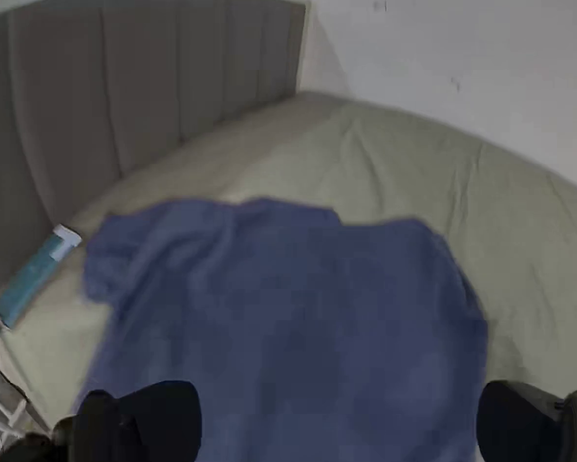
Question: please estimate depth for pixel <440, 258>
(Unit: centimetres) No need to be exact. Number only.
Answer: 30

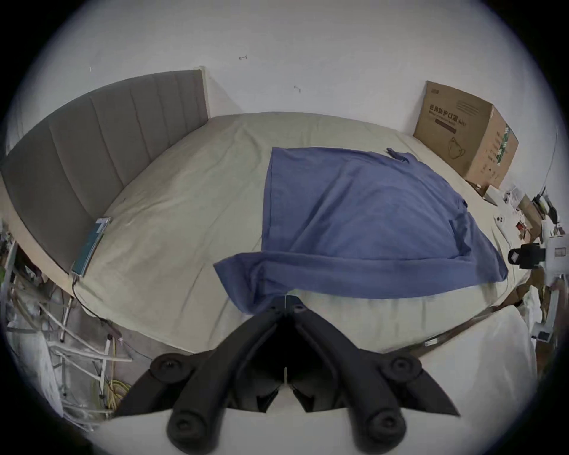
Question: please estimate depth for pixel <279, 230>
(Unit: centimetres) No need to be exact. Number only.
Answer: 26

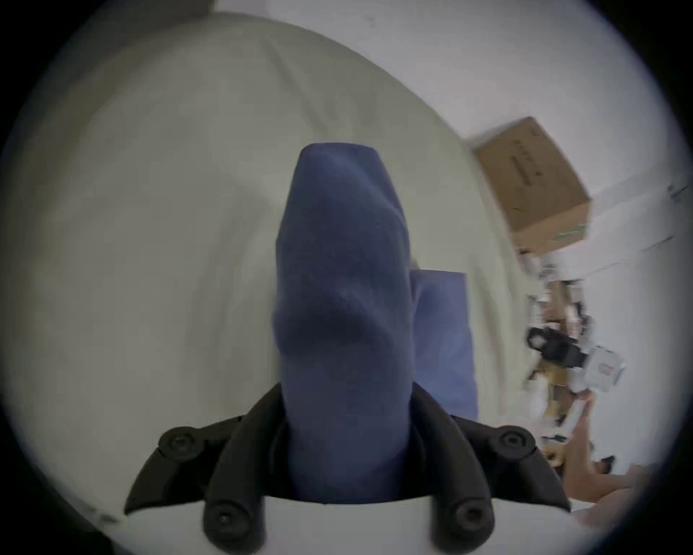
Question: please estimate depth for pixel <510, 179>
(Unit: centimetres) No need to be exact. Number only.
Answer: 78

